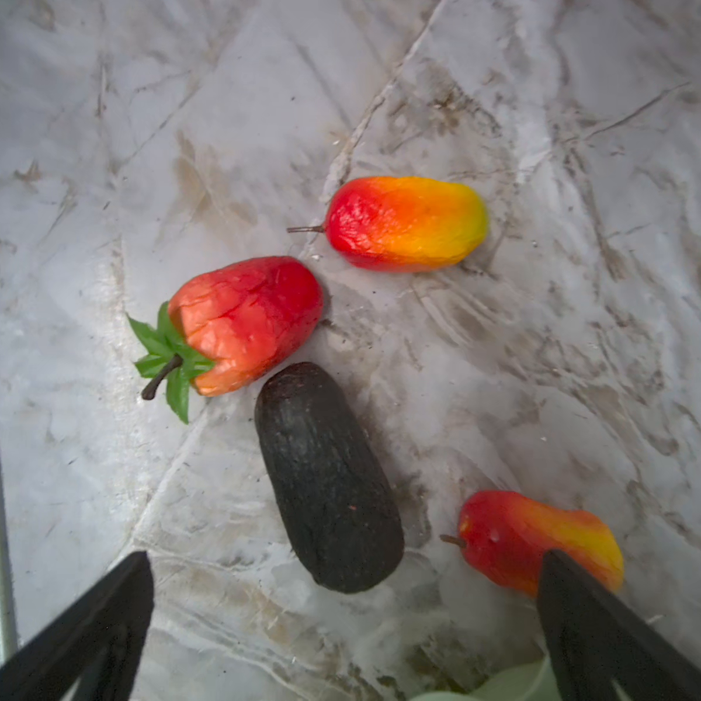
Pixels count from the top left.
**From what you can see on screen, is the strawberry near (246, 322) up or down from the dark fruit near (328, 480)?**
Up.

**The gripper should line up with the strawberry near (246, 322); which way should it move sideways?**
Left.

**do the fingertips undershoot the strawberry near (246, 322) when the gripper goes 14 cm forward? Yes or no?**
No.

